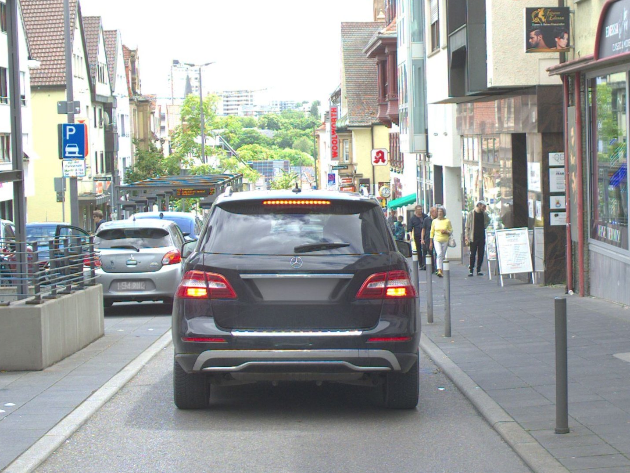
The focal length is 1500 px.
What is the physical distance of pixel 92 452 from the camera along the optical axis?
32.3 feet

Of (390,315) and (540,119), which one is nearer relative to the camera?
(390,315)

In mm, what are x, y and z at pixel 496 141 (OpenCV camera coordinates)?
(4377, -2286, 36299)

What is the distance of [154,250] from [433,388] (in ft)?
33.0

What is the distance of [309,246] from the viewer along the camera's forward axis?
10880mm

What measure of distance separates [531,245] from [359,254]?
18.3m

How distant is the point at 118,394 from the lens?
1284 centimetres

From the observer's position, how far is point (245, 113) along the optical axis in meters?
65.4

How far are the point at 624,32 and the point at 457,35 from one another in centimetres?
1681

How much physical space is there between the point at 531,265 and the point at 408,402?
1779cm

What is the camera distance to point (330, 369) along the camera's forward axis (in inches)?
427

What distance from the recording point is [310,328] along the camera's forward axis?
10.9 meters

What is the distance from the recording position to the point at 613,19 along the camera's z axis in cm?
2151

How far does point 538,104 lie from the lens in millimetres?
28582

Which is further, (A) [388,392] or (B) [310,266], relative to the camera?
(A) [388,392]

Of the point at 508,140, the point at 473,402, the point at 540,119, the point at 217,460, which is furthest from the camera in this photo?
the point at 508,140

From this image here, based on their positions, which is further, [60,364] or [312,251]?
[60,364]

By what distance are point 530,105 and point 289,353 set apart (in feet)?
65.2

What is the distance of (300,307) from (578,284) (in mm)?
17458

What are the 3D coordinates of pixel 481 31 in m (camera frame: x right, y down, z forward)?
(3.12, -3.81, 28.20)

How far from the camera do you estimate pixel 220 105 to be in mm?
63580

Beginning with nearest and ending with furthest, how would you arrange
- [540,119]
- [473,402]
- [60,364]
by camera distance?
[473,402]
[60,364]
[540,119]

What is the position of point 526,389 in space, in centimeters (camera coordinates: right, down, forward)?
(183, 131, 1295)
